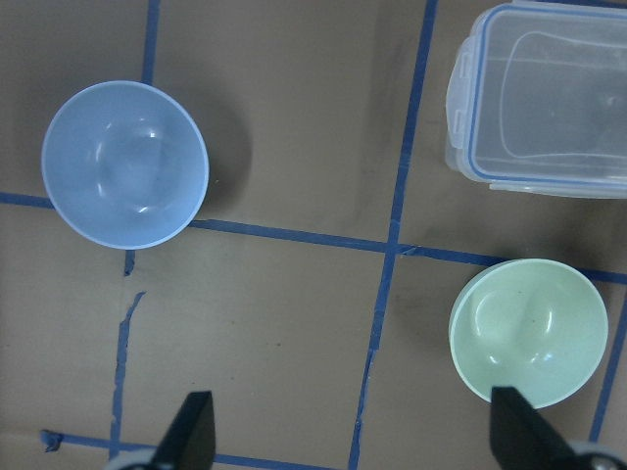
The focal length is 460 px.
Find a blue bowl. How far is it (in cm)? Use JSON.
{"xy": [124, 161], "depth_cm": 42.4}
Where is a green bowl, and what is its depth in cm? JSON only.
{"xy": [527, 327], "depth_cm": 44.0}
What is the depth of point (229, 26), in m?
0.407
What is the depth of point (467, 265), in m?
0.438
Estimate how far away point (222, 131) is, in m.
0.422
